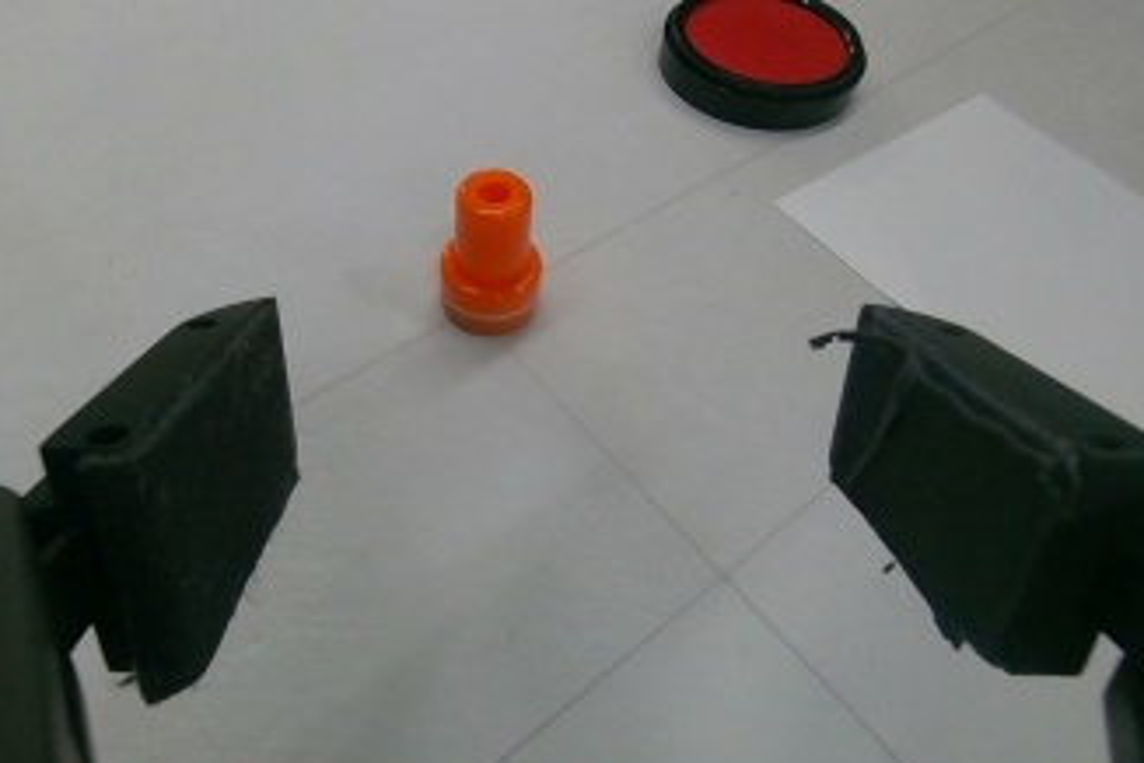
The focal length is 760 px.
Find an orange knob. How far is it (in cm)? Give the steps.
Location: (491, 257)
Endpoints: (491, 169), (491, 334)
Size in pixels = 334 - 169 = 165 px
Physical size ≈ 4.0 cm
Distance from the camera = focal length × physical size / size in pixels = 760 × 4.0 / 165 = 18.4 cm
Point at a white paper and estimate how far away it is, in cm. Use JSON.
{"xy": [995, 236], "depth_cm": 22.6}
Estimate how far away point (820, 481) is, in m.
0.18
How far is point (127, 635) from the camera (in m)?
0.08
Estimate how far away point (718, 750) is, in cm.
14.4
